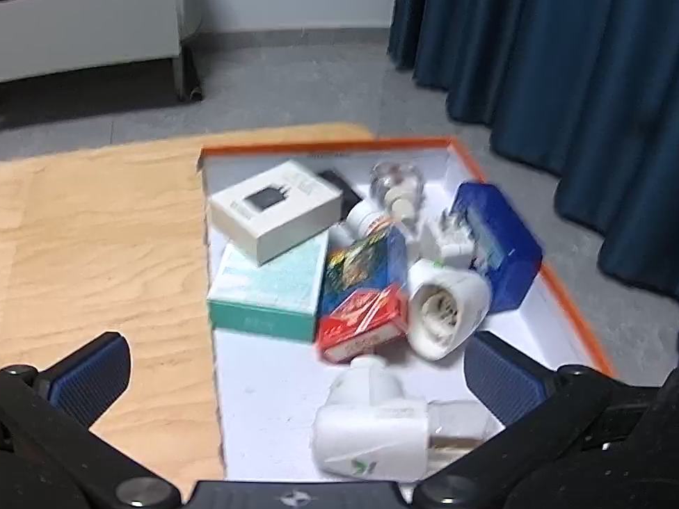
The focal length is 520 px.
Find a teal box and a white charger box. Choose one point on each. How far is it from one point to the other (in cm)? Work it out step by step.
Teal box: pixel (270, 293), depth ≈ 30.7 cm
White charger box: pixel (277, 210), depth ≈ 32.4 cm
Gap across the image ≈ 5.0 cm
Depth gap = 32.4 - 30.7 = 1.7 cm
Straight-line distance = √(gap across the image² + depth gap²) = √(5.0² + 1.7²) = 5.3 cm
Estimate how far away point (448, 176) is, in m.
0.442
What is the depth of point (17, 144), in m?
1.229
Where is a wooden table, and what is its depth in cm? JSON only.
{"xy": [24, 259], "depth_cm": 37.1}
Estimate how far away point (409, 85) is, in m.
1.569
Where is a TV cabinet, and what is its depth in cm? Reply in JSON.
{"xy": [58, 29], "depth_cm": 108.5}
